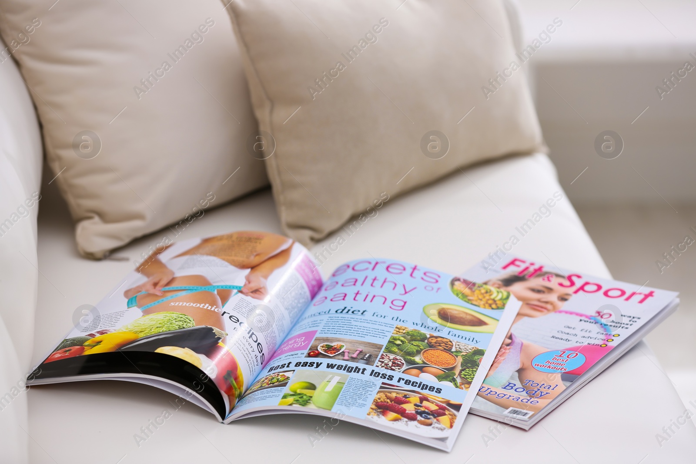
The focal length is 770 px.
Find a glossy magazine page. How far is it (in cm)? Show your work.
Position in the image: (386, 352)
Edge pixels: (229, 415), (513, 317)
Span in pixels = sqrt((513 - 229)**2 + (415 - 317)**2) = 300 px
Physical span ~ 28.0 cm
Distance from the camera = focal length * physical span / span in pixels = 770 * 28.0 / 300 = 71.9 cm
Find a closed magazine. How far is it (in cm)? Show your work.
Position in the image: (557, 333)
Edge pixels: (471, 408), (674, 292)
Span in pixels = sqrt((674 - 471)**2 + (408 - 292)**2) = 234 px
Physical span ~ 22.7 cm
Distance from the camera = focal length * physical span / span in pixels = 770 * 22.7 / 234 = 74.7 cm
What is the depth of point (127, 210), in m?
0.907
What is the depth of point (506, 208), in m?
1.006
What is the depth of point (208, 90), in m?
0.946
